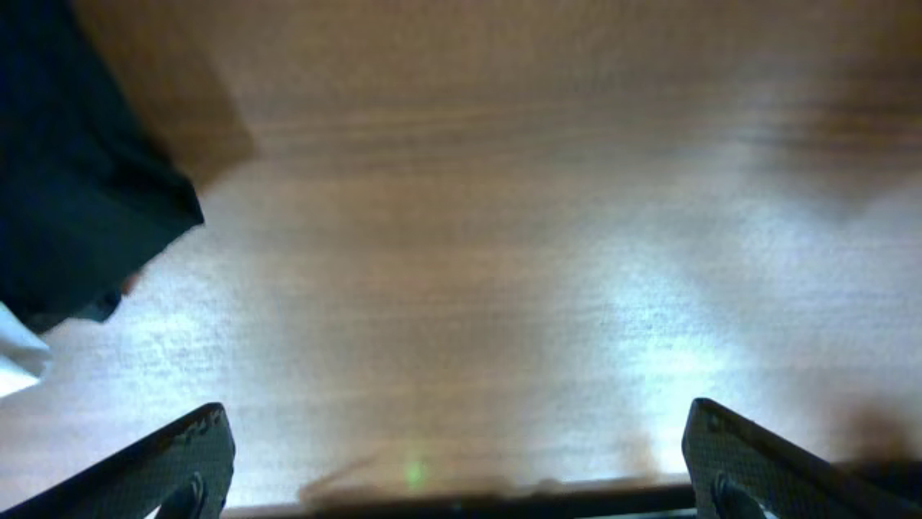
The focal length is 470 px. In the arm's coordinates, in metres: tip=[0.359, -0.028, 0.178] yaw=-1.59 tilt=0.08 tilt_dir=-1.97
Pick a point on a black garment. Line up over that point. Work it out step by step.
Black garment: at (97, 199)
Going straight down, the gripper lands at: (438, 163)
Gap right in the picture ≈ -0.149 m
Gap up in the picture ≈ 0.002 m
Picture right, in the arm's axes = (cos(yaw), sin(yaw)) = (cos(-1.59), sin(-1.59)) = (-0.019, -1.000)
Picture up, in the arm's axes = (-sin(yaw), cos(yaw)) = (1.000, -0.019)
Move = gap right * picture right + gap up * picture up = -0.149 * (-0.019, -1.000) + 0.002 * (1.000, -0.019) = (0.005, 0.149) m
Goal = tip + move = (0.359, -0.028) + (0.005, 0.149) = (0.364, 0.121) m
Length of the move = sqrt(0.005^2 + 0.149^2) = 0.149 m
Already lined up (within 0.02 m)? 0.149 >= 0.02, so no
